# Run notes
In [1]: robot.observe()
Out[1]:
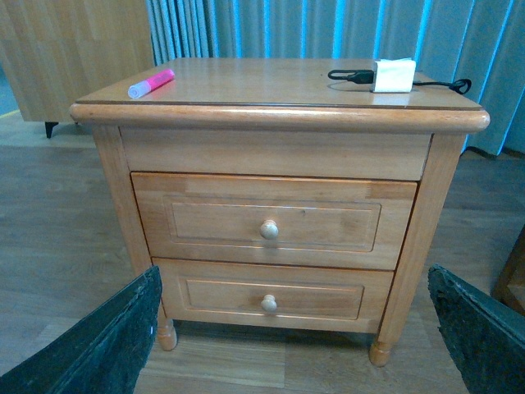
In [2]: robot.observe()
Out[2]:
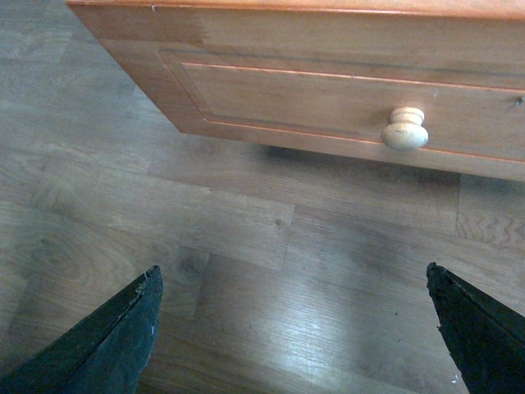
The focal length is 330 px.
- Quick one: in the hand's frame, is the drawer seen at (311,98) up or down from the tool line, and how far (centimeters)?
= 2.5 up
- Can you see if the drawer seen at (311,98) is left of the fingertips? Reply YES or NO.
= NO.
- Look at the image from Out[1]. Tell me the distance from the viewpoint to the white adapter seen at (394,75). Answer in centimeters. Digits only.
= 40.2
